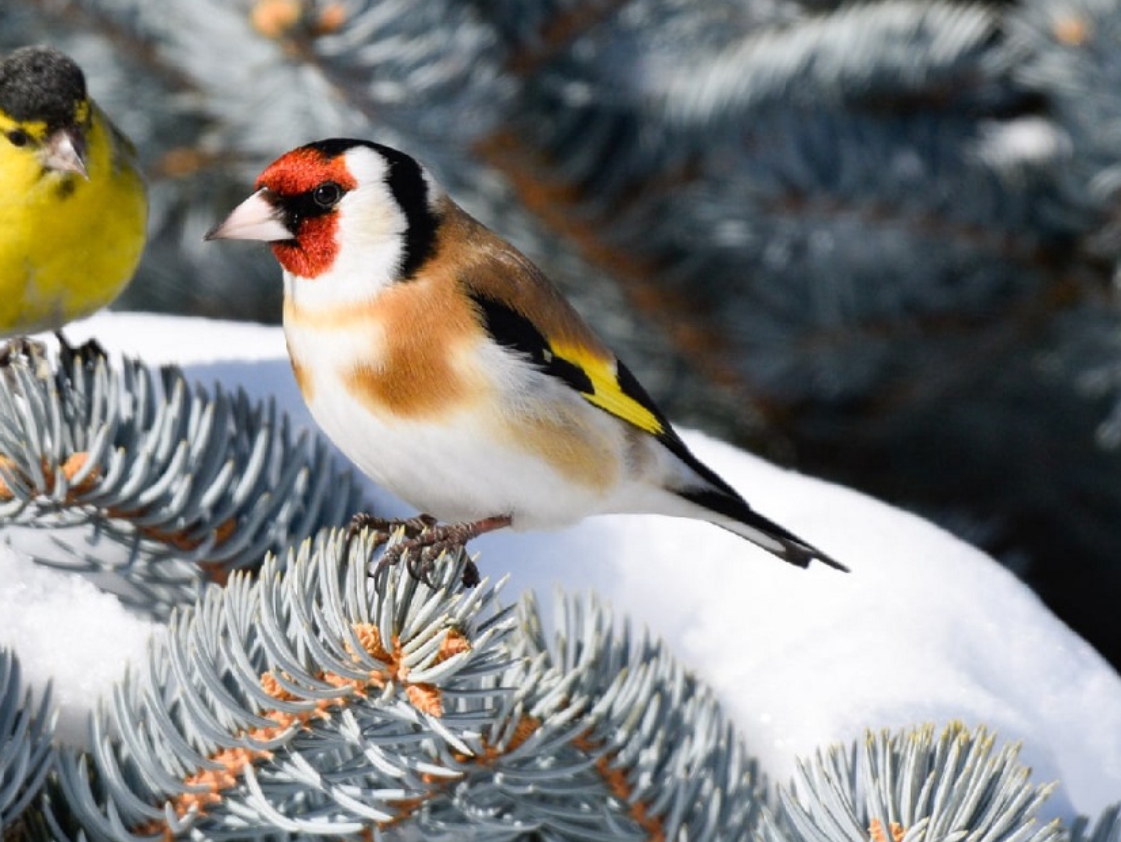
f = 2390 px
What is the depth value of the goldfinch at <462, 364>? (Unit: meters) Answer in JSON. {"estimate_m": 0.398}
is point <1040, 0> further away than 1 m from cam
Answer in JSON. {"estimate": false}
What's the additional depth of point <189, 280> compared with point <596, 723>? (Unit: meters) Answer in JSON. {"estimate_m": 0.232}
